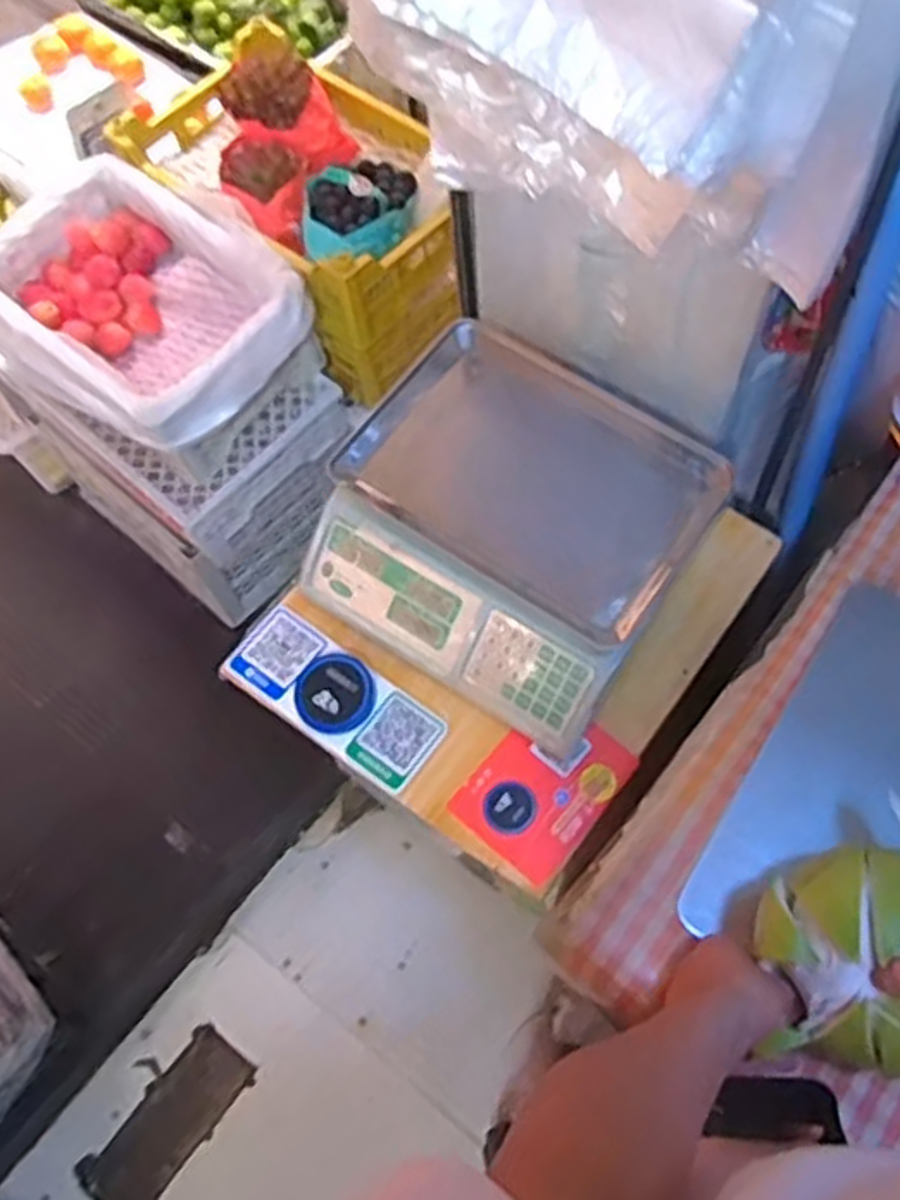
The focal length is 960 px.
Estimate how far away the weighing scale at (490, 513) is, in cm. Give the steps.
Edge pixels: (352, 435), (648, 618)
Actual span ≈ 34.6 cm
Span in pixels = √((648 − 352)² + (618 − 435)²) = 348 px
Depth = focal length × actual span ÷ span in pixels = 960 × 34.6 ÷ 348 = 95.4 cm
